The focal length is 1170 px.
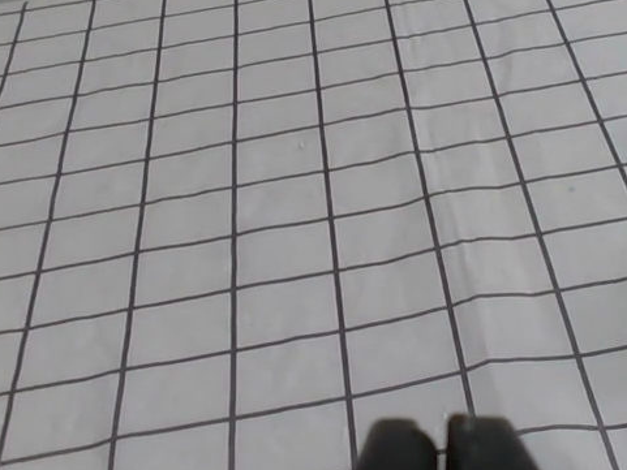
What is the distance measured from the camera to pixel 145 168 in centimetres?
63.1

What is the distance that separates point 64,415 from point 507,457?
419mm

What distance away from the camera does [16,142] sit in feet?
2.207

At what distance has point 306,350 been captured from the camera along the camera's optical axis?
50.1cm

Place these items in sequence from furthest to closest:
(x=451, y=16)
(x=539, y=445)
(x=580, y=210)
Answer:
1. (x=451, y=16)
2. (x=580, y=210)
3. (x=539, y=445)

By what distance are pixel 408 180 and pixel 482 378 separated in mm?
141

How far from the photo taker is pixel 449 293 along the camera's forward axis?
0.510 meters

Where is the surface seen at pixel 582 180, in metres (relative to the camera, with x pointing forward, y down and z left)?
(0.551, -0.026, -0.128)

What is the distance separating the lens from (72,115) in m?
0.684

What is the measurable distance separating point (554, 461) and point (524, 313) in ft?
0.265

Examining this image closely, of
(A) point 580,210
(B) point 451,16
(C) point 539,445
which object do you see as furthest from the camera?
(B) point 451,16

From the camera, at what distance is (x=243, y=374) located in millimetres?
498

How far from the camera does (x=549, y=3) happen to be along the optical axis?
2.240 ft

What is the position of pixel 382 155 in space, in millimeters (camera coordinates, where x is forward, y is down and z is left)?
(598, -41, -35)

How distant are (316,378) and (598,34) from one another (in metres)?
0.283

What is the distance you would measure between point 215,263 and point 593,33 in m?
0.256

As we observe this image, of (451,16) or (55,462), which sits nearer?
(55,462)

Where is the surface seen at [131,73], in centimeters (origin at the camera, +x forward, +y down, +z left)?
(70.9, -9.6, 10.8)

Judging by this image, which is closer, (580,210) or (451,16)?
(580,210)

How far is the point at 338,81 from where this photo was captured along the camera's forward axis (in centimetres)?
66.1

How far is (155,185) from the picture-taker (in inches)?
24.26

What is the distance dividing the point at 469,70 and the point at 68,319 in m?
0.253
